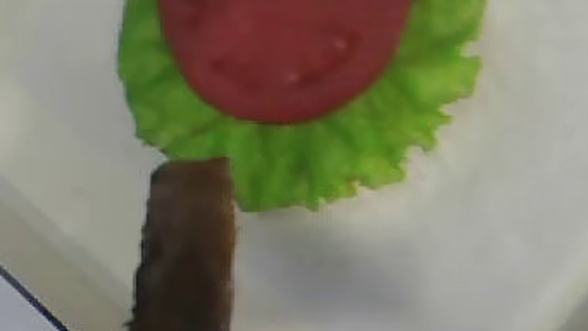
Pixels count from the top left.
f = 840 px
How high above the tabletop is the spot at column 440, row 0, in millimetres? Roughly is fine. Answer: About 25 mm.
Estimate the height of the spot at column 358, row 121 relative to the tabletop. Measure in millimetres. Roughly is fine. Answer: About 23 mm.
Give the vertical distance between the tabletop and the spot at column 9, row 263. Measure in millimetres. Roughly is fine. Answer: About 24 mm.
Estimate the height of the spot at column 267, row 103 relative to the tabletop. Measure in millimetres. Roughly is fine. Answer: About 28 mm.
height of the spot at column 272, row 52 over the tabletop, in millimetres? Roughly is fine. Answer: About 29 mm.
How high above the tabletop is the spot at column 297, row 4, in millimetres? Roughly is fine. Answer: About 30 mm.
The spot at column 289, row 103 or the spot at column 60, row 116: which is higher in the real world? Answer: The spot at column 289, row 103.
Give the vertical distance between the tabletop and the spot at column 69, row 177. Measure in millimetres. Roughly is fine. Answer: About 0 mm.
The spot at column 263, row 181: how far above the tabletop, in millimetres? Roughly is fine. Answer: About 22 mm.
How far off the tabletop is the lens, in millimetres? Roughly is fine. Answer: About 262 mm.
